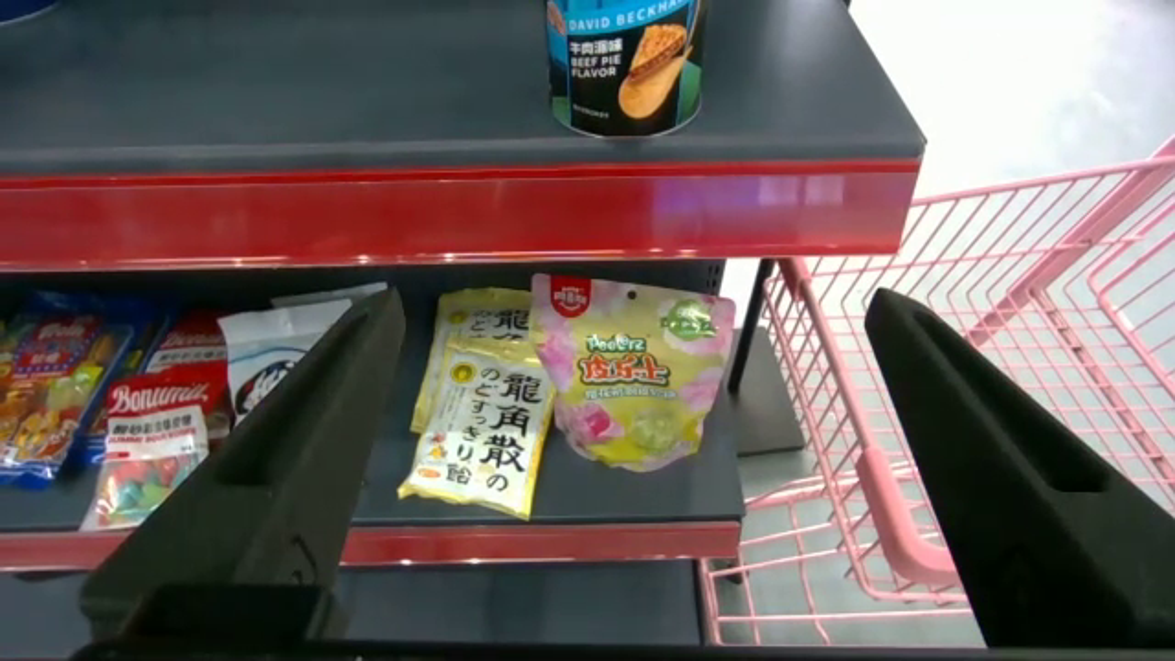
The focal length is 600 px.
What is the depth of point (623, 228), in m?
0.28
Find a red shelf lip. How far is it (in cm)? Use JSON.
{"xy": [430, 544], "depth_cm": 59.5}
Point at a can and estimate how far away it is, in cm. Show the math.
Position in the image: (626, 44)
Edges: (549, 68), (700, 68)
Apparent size = 700 - 549 = 151 px
True size ≈ 6.2 cm
Distance = focal length × true size / apparent size = 600 × 6.2 / 151 = 24.6 cm
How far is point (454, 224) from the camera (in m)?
0.28
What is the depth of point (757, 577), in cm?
102.6
